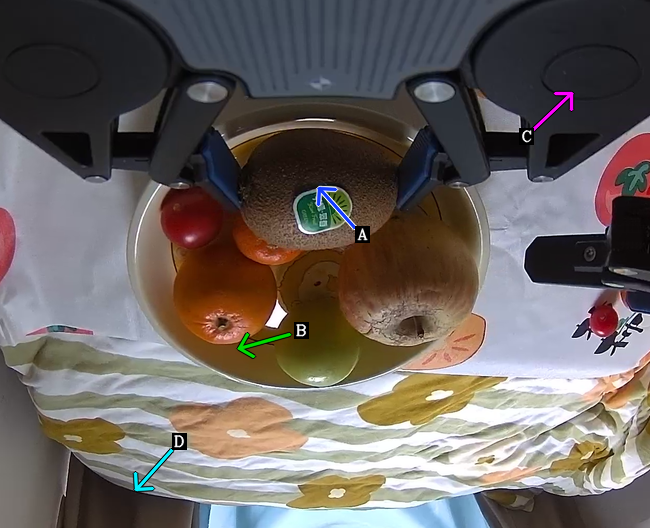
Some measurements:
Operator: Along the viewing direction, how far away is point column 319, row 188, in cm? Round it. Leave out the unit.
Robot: 12
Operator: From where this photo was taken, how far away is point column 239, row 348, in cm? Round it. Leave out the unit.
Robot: 25
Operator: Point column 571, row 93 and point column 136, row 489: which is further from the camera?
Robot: point column 136, row 489
